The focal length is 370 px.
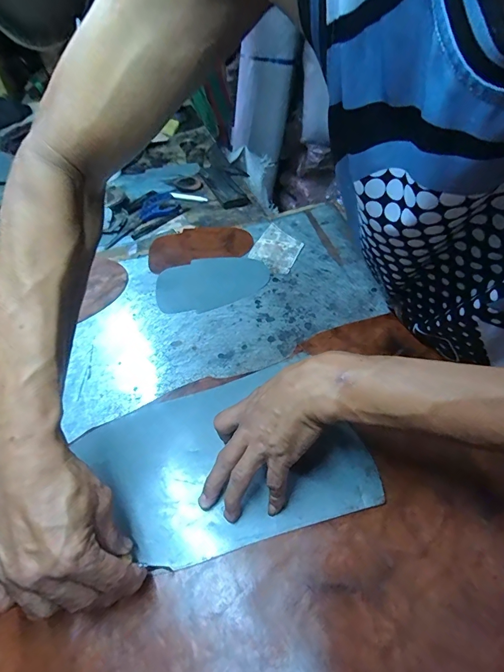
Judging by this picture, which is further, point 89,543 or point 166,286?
point 166,286

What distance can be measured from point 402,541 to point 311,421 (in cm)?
14.3

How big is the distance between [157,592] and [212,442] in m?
0.134

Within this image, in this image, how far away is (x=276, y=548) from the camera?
325mm

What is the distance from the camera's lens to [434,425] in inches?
9.88

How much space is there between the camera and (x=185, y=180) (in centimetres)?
78.3

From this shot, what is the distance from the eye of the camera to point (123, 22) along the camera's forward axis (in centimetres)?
22.2

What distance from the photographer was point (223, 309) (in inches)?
20.20

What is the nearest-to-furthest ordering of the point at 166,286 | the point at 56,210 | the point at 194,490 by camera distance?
the point at 56,210 → the point at 194,490 → the point at 166,286

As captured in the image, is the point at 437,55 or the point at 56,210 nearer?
the point at 437,55

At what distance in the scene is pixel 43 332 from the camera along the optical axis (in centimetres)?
26.8

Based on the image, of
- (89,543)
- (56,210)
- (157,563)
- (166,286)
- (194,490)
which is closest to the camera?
(89,543)

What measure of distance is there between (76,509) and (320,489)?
0.212m

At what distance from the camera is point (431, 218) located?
0.786 ft

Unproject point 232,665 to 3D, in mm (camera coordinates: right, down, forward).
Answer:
(-14, 245, 276)

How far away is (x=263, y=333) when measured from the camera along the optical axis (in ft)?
1.576

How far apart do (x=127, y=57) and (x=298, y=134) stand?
212.0 centimetres

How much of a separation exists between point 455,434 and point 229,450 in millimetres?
187

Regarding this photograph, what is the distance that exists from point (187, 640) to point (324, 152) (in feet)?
6.570

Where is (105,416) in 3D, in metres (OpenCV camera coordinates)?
(-0.166, 0.091, 0.420)

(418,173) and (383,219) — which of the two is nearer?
(418,173)

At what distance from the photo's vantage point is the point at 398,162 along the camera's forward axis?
23.4 cm

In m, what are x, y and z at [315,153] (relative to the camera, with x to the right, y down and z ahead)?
(0.328, -0.941, 1.908)
